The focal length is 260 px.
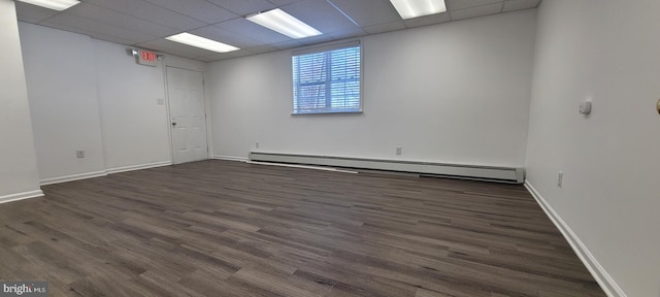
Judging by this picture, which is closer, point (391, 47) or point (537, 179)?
point (537, 179)

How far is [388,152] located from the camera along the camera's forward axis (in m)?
4.68

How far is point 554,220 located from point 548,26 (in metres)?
2.15

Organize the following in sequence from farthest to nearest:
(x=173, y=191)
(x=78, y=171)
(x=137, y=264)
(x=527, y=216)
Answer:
(x=78, y=171), (x=173, y=191), (x=527, y=216), (x=137, y=264)

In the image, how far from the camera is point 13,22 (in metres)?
3.21

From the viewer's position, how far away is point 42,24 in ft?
12.8

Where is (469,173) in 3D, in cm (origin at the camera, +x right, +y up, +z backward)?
(213, -39, -402)

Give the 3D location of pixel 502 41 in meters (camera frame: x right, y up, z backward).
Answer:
(2.45, 1.52, -3.74)

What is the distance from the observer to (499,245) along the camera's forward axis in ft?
6.27

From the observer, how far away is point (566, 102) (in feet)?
7.41

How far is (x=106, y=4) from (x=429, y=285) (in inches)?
179

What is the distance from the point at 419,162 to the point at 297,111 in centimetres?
264

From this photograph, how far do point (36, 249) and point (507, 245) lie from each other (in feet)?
11.3

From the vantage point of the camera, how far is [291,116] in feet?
18.4

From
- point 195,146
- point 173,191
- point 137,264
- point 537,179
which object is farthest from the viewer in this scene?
point 195,146

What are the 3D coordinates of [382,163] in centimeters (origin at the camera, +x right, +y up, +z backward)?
(92, -26, -464)

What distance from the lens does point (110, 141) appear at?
16.1 ft

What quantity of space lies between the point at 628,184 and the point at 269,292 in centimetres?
191

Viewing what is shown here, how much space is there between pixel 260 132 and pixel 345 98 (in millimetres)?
2283

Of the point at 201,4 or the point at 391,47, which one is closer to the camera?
the point at 201,4

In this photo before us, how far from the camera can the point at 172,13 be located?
356cm

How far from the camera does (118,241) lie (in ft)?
6.79

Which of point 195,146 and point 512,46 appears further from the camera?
point 195,146
